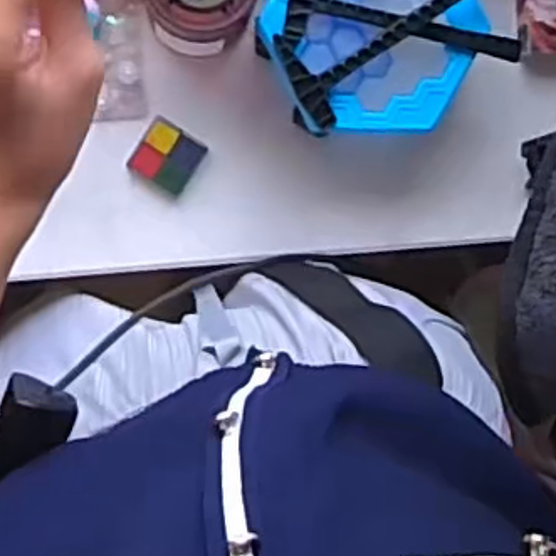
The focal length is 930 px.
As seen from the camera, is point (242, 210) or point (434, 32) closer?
point (434, 32)

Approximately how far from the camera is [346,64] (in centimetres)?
54.2

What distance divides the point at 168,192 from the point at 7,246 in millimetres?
267

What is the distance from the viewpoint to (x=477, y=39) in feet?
1.786

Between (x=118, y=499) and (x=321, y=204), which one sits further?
(x=321, y=204)

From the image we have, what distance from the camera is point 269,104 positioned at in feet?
1.983

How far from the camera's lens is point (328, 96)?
0.546 metres

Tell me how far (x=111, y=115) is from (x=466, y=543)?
0.392 m

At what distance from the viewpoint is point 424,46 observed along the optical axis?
0.557 m

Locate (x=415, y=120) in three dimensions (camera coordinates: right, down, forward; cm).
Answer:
(8.1, -9.3, 55.6)

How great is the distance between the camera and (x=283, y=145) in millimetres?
609

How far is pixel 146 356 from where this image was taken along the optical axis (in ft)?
1.589

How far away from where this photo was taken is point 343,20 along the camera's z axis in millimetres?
551

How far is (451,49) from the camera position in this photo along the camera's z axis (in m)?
0.555

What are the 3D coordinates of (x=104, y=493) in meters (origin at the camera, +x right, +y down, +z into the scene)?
(-0.062, 0.077, 0.330)

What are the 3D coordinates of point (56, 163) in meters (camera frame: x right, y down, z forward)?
(-0.079, -0.041, 0.331)

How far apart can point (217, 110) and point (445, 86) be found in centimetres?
14.6

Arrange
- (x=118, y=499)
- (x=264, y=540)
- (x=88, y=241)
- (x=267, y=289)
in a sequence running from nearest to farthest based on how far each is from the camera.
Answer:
(x=264, y=540) → (x=118, y=499) → (x=267, y=289) → (x=88, y=241)

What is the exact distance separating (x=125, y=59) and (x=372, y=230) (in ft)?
0.628

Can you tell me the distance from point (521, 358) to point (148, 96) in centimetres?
38.5

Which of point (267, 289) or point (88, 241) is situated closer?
point (267, 289)

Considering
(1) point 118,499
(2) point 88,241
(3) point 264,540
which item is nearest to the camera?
(3) point 264,540

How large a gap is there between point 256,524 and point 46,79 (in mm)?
162
